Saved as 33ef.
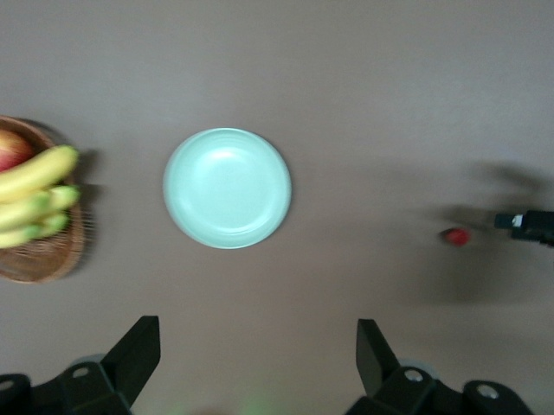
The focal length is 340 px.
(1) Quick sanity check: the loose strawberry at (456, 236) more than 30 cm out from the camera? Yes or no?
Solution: Yes.
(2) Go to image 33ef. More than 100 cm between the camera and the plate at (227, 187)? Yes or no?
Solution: No.
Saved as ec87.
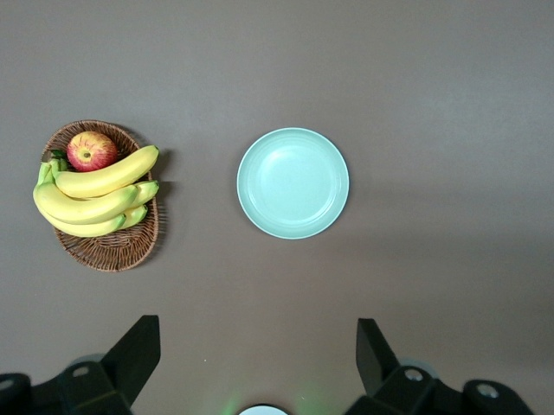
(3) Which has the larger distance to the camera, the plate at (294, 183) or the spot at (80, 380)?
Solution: plate at (294, 183)
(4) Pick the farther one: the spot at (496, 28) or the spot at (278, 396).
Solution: spot at (278, 396)
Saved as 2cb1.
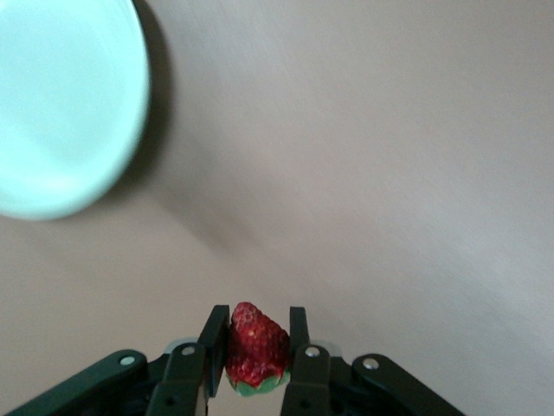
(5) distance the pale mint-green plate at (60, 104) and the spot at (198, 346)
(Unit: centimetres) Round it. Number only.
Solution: 21
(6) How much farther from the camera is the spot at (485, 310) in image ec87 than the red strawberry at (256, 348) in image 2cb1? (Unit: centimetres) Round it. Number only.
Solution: 51
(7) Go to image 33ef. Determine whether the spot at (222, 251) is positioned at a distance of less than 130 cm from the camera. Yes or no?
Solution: Yes.
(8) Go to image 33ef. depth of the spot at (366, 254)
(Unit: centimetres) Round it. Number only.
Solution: 59
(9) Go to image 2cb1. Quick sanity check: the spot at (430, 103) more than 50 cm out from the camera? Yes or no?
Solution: No.
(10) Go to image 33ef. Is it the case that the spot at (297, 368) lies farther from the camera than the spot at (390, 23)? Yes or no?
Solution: Yes.
